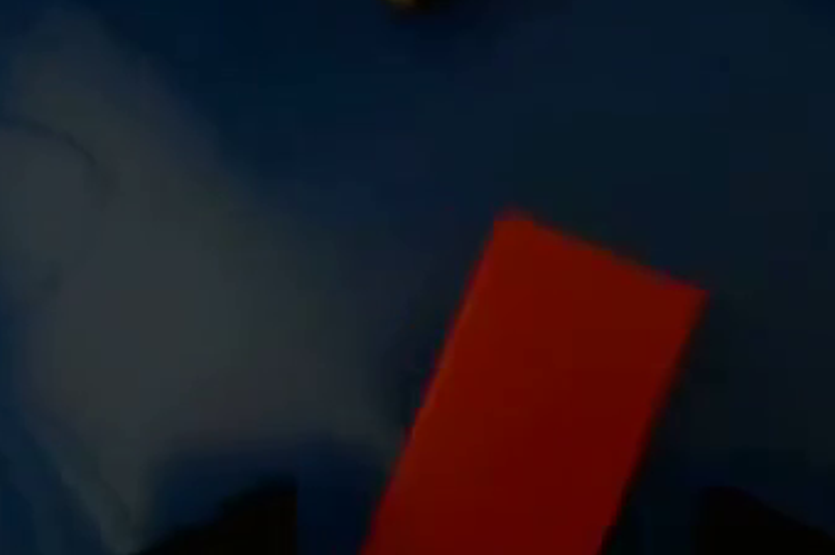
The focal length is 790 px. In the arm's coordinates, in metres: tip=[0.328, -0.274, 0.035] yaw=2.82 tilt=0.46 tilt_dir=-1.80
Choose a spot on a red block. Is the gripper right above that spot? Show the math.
Red block: at (526, 457)
Where the gripper would land: (501, 515)
Gap right in the picture ≈ 0.003 m
Gap up in the picture ≈ 0.008 m
Picture right, in the arm's axes = (cos(yaw), sin(yaw)) = (cos(2.82), sin(2.82)) = (-0.949, 0.316)
Picture up, in the arm's axes = (-sin(yaw), cos(yaw)) = (-0.316, -0.949)
Move = gap right × picture right + gap up × picture up = 0.003 × (-0.949, 0.316) + 0.008 × (-0.316, -0.949) = (-0.005, -0.007) m
Target = tip + move = (0.328, -0.274) + (-0.005, -0.007) = (0.323, -0.281) m
Distance to move = √((-0.005)² + (-0.007)²) = 0.009 m
Lined up (within 0.02 m)? 0.009 < 0.02, so yes
